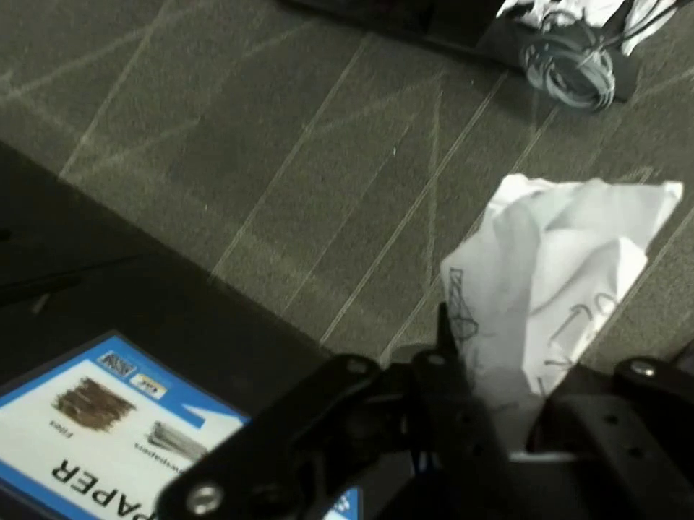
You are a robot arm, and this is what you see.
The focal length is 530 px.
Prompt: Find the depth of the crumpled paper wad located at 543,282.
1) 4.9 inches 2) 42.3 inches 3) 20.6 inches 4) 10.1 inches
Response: 1

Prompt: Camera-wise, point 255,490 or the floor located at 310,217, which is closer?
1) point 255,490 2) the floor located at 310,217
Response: 1

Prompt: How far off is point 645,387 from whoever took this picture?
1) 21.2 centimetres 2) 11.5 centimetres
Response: 2

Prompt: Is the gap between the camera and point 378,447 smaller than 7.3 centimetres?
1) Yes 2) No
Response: 2

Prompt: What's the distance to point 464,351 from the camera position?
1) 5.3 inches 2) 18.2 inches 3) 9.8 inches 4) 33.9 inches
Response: 1

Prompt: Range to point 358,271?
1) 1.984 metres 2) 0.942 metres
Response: 2

